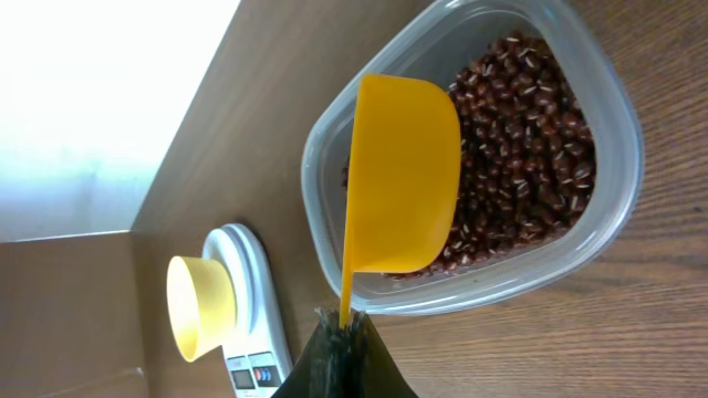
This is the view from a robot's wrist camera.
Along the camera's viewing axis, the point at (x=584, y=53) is 5 in out.
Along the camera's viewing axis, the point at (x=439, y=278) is 8 in out.
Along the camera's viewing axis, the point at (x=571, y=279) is 7 in out.
